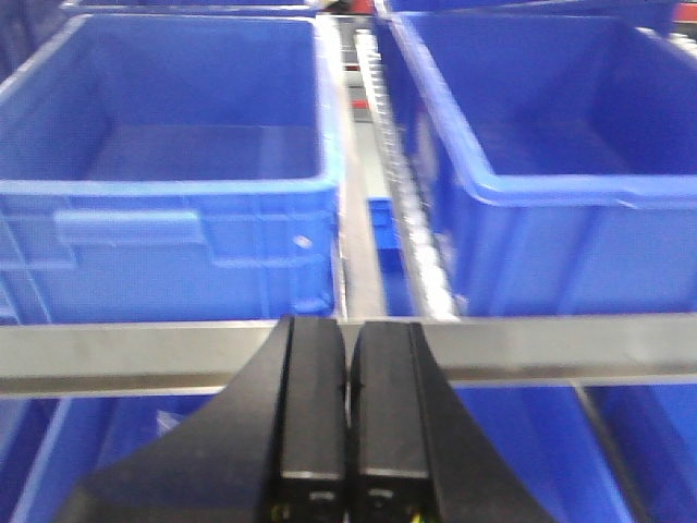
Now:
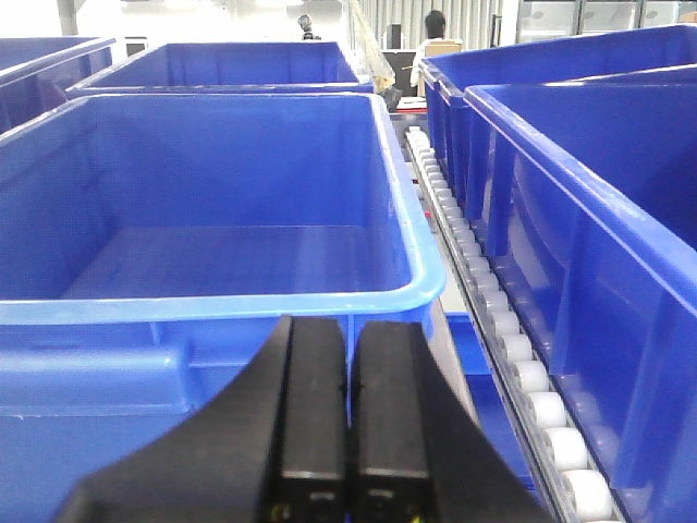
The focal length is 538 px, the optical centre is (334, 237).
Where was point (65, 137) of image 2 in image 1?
[74, 54]
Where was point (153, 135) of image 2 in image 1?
[140, 49]
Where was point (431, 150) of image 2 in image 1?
[377, 56]
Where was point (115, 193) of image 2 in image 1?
[112, 96]
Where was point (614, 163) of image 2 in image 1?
[509, 80]
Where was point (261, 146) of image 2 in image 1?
[229, 61]
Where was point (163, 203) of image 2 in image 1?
[151, 105]
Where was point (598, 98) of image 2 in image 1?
[498, 27]
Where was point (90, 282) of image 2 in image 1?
[102, 169]
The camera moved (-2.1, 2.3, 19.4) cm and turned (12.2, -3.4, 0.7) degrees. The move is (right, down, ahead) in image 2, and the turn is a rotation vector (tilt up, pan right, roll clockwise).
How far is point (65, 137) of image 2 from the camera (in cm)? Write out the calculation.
Match in image 1: (74, 54)
Lens distortion: small
With the camera's turn undone = (74, 54) rotated by (-12.2, 3.4, -0.7) degrees = (122, 181)
Shift in x = 122 - 65 = 57 px
Pixels from centre = 122 - 334 = -212 px
Depth = (focal length · move right - pixels from centre · move ahead) / shift = (538 · (-2.1) - (-212) · 19.4) / 57 = (-1129.8 - (-4112.8)) / 57 = 2983 / 57 = 52.3 cm
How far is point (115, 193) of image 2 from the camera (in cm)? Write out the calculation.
Match in image 1: (112, 96)
Lens distortion: small
With the camera's turn undone = (112, 96) rotated by (-12.2, 3.4, -0.7) degrees = (154, 218)
Shift in x = 154 - 115 = 39 px
Pixels from centre = 154 - 334 = -180 px
Depth = (focal length · move right - pixels from centre · move ahead) / shift = (538 · (-2.1) - (-180) · 19.4) / 39 = (-1129.8 - (-3492)) / 39 = 2362.2 / 39 = 60.6 cm
